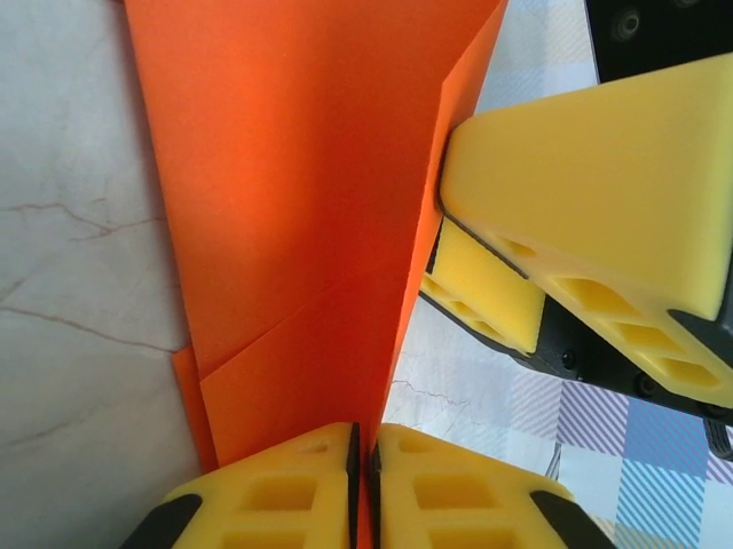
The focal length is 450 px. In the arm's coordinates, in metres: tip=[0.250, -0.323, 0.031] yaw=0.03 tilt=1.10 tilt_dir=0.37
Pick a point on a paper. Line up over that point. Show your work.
Paper: at (298, 206)
Where the gripper would land: (307, 430)
Offset right in the picture ≈ -0.013 m
Offset up in the picture ≈ 0.049 m
Picture right, in the arm's axes = (cos(yaw), sin(yaw)) = (cos(0.03), sin(0.03)) = (1.000, 0.030)
Picture up, in the arm's axes = (-sin(yaw), cos(yaw)) = (-0.030, 1.000)
Move = offset right · picture right + offset up · picture up = -0.013 · (1.000, 0.030) + 0.049 · (-0.030, 1.000) = (-0.014, 0.049) m
New position = tip + move = (0.250, -0.323) + (-0.014, 0.049) = (0.236, -0.274) m
Distance to move = √((-0.014)² + 0.049²) = 0.051 m
Already lined up (within 0.02 m)? 0.051 ≥ 0.02, so no
